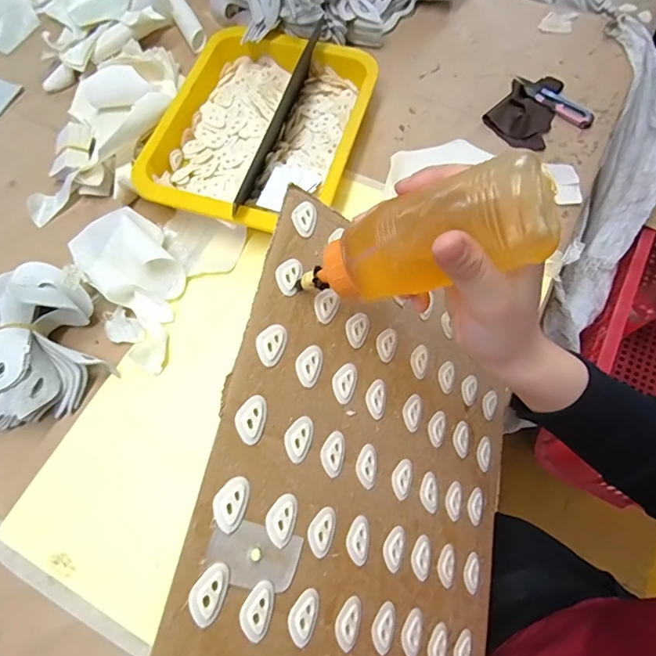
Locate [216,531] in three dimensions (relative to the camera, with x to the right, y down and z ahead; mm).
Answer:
(-55, 100, 219)

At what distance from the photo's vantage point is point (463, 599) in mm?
307

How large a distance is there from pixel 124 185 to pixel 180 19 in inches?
10.52

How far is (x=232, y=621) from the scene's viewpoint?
0.21m

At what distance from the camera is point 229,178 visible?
473 millimetres

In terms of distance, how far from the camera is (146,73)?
50.0cm

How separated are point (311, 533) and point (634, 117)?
0.68 m

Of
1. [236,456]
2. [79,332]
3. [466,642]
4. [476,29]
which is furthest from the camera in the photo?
[476,29]

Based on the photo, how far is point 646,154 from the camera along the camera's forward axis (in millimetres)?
636

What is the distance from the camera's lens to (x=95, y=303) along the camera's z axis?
414 millimetres

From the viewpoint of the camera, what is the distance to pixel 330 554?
0.831 ft

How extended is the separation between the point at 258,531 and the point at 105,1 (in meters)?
0.69

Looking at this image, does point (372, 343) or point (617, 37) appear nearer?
point (372, 343)

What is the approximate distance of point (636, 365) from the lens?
30.90 inches

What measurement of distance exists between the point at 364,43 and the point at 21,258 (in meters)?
0.46

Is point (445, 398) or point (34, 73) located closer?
point (445, 398)

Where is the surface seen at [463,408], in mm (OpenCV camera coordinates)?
(105, 62, 349)

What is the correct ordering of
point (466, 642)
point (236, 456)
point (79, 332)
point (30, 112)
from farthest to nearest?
point (30, 112) → point (79, 332) → point (466, 642) → point (236, 456)

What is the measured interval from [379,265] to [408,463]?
14.5cm

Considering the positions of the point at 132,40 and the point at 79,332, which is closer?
the point at 79,332

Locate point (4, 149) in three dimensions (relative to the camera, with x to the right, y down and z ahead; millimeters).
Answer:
(-360, -197, 505)

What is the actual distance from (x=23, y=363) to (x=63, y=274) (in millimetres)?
84

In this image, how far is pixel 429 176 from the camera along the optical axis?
23.1 centimetres
